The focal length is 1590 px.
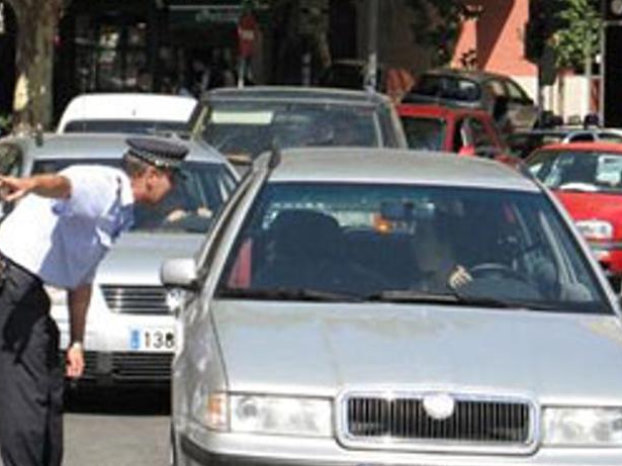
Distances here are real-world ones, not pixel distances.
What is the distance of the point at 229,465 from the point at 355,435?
426mm

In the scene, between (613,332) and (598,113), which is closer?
(613,332)

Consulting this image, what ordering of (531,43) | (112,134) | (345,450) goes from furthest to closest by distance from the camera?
(531,43) > (112,134) > (345,450)

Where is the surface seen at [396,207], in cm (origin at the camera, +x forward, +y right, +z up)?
(672, 36, 11)

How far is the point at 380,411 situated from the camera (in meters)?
5.20

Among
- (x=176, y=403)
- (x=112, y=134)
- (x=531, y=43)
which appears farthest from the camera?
(x=531, y=43)

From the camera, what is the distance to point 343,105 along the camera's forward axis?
14.7 metres

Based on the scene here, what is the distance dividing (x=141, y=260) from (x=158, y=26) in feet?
109

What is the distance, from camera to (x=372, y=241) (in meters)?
6.60

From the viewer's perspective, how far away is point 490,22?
42.0m

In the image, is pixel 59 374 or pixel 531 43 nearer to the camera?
pixel 59 374

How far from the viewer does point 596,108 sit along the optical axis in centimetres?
4053

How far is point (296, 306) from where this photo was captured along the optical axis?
6035mm

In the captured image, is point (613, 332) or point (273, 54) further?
point (273, 54)

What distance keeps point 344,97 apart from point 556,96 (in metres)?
27.0

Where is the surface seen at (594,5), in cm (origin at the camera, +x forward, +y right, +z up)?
(3928, 698, 561)

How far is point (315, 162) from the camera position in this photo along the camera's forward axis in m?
7.15

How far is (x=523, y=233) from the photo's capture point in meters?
6.73

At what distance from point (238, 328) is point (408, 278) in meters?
0.94

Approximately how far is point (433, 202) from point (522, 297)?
25.4 inches

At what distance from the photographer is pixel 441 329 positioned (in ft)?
18.8

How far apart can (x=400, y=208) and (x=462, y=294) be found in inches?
24.1

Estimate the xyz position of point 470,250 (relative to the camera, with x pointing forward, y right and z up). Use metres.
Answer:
(6.59, 0.66, -0.07)
